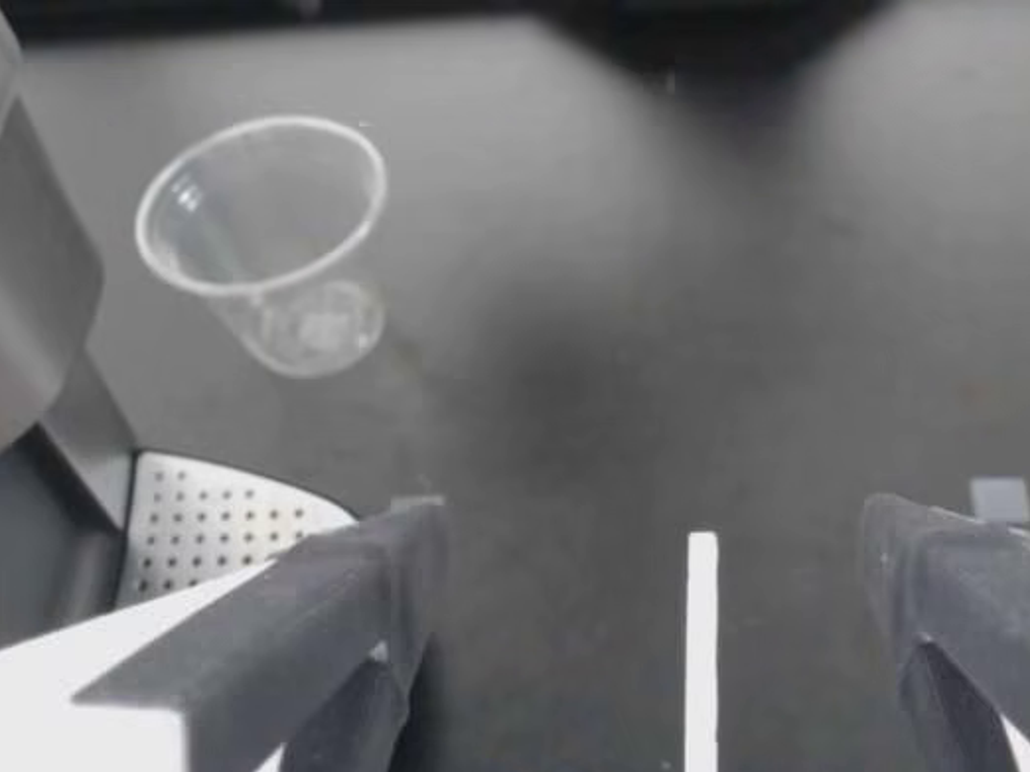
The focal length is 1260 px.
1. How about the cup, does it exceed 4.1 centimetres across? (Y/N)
Y
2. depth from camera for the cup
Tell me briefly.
The camera is 50.7 centimetres from the cup.
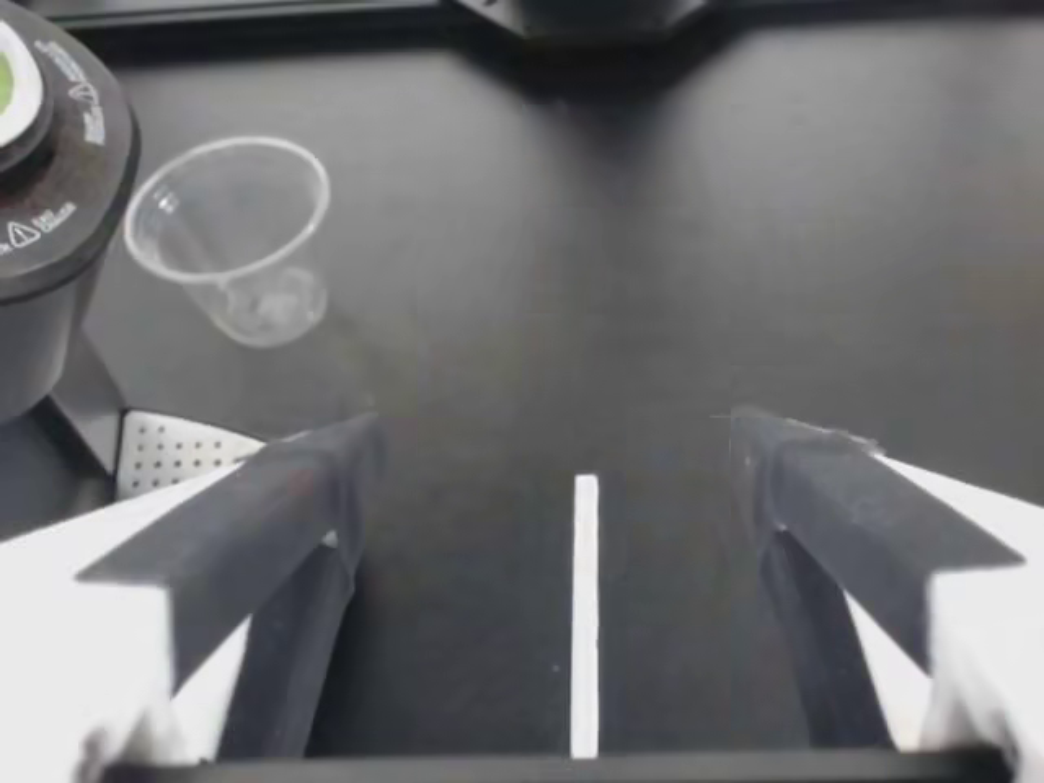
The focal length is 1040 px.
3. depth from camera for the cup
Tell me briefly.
The camera is 51.5 centimetres from the cup.
